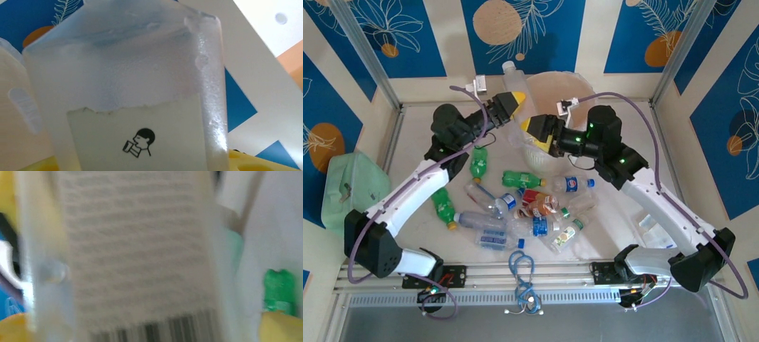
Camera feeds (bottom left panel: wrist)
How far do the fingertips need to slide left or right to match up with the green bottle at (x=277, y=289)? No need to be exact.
Right by 10 in
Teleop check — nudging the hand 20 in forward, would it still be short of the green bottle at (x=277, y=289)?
No
